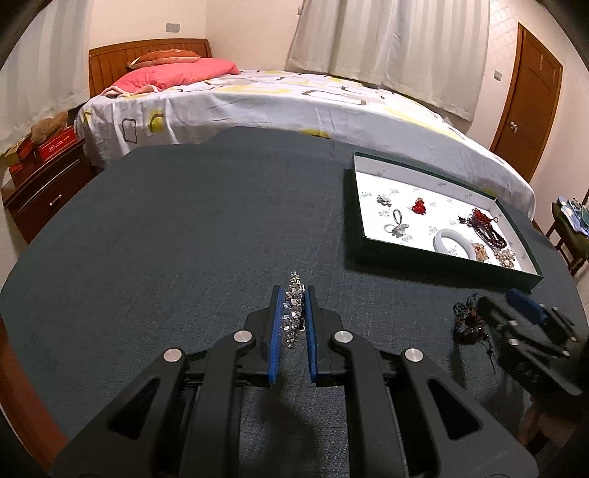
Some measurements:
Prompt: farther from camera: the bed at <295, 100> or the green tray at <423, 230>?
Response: the bed

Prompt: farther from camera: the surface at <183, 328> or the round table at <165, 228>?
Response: the round table at <165, 228>

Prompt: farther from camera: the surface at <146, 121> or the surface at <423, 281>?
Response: the surface at <146, 121>

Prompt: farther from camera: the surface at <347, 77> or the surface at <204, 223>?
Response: the surface at <347, 77>

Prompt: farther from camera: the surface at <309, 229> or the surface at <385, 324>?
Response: the surface at <309, 229>

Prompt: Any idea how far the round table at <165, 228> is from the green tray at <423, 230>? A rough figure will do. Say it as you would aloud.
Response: three hundred twenty-one millimetres

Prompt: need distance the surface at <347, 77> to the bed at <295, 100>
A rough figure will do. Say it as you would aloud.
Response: one thousand three hundred seventy-six millimetres

